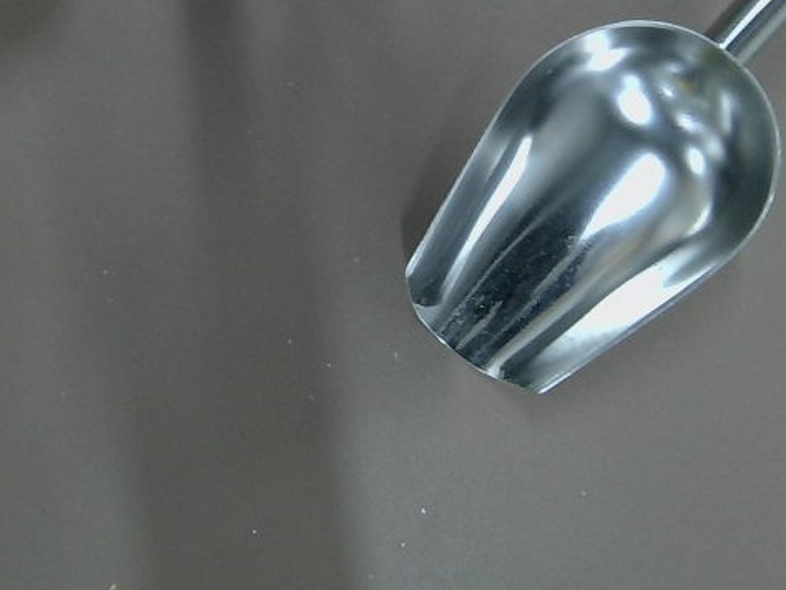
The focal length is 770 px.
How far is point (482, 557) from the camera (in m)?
0.314
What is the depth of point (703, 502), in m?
0.310
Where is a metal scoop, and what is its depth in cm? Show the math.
Position in the image: (617, 178)
Edges: (615, 23), (758, 223)
Span in the image = √((758 - 615)² + (223 - 23)²) = 246 px
Actual span ≈ 8.7 cm
Distance = focal length × actual span / span in the image = 770 × 8.7 / 246 = 27.2 cm
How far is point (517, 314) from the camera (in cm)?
30.0
